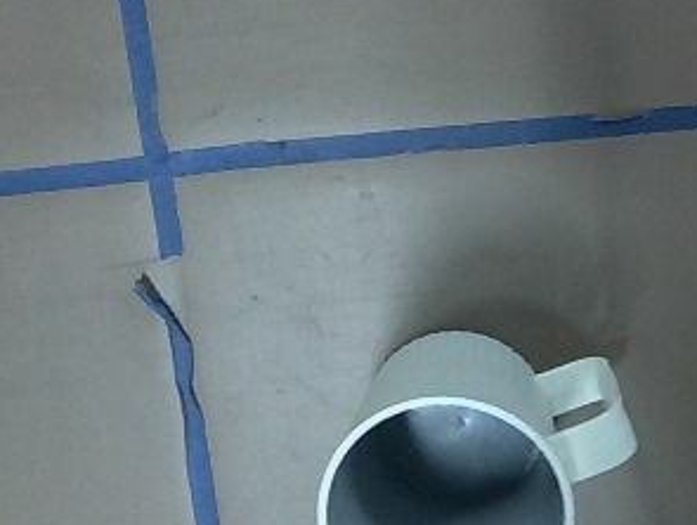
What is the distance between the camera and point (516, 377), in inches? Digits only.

15.7

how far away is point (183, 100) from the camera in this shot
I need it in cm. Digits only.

43.3

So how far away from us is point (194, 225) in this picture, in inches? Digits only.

17.4

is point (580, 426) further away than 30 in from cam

no

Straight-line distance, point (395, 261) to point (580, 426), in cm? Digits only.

9.7

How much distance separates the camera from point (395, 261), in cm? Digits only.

43.4

